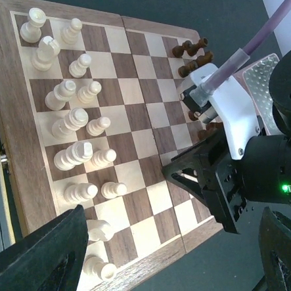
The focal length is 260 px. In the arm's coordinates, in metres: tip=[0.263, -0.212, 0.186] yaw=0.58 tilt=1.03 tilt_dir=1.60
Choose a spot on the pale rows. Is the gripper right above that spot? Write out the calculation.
Pale rows: at (70, 124)
Going straight down, the gripper lands at: (49, 228)
Error right in the picture ≈ -0.009 m (as if seen from straight overhead; perspective puts the point's pixel right of the landing spot)
Error up in the picture ≈ 0.076 m
Picture right, in the arm's axes = (cos(yaw), sin(yaw)) = (cos(0.58), sin(0.58)) = (0.836, 0.548)
Picture up, in the arm's axes = (-sin(yaw), cos(yaw)) = (-0.548, 0.836)
Move = error right · picture right + error up · picture up = -0.009 · (0.836, 0.548) + 0.076 · (-0.548, 0.836) = (-0.049, 0.059) m
Target = tip + move = (0.263, -0.212) + (-0.049, 0.059) = (0.214, -0.153) m
Distance to move = √((-0.049)² + 0.059²) = 0.077 m
Lined up (within 0.02 m)? 0.077 ≥ 0.02, so no
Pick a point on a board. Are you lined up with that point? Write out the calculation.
Board: at (0, 107)
Going straight down, the gripper lands at: (49, 228)
Error right in the picture ≈ -0.053 m
Error up in the picture ≈ 0.090 m
Picture right, in the arm's axes = (cos(yaw), sin(yaw)) = (cos(0.58), sin(0.58)) = (0.836, 0.548)
Picture up, in the arm's axes = (-sin(yaw), cos(yaw)) = (-0.548, 0.836)
Move = error right · picture right + error up · picture up = -0.053 · (0.836, 0.548) + 0.090 · (-0.548, 0.836) = (-0.094, 0.046) m
Target = tip + move = (0.263, -0.212) + (-0.094, 0.046) = (0.169, -0.166) m
Distance to move = √((-0.094)² + 0.046²) = 0.105 m
Lined up (within 0.02 m)? 0.105 ≥ 0.02, so no
